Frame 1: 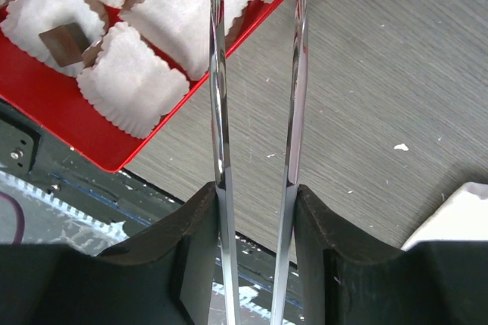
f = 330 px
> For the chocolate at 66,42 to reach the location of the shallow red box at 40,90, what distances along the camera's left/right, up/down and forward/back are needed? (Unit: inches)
left 0.9 in, then down 1.3 in, then forward 0.2 in
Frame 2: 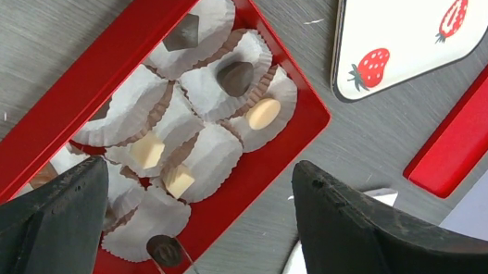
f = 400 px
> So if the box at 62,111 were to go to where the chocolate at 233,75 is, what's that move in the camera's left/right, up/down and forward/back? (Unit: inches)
right 4.8 in, then up 1.3 in, then forward 3.1 in
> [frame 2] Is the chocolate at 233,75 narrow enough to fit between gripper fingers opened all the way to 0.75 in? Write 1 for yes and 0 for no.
0
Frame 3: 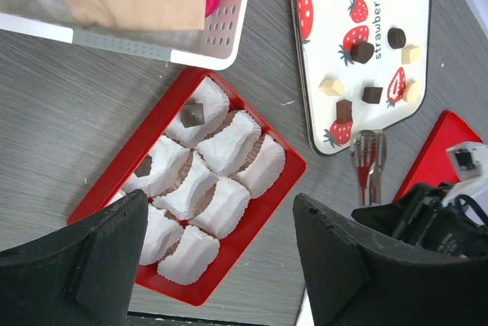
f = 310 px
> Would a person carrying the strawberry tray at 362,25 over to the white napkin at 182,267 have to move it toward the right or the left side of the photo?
left
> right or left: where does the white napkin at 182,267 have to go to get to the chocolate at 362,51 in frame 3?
right
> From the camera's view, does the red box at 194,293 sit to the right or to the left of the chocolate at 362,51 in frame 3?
left
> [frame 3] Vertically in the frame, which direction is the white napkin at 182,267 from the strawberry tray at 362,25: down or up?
down
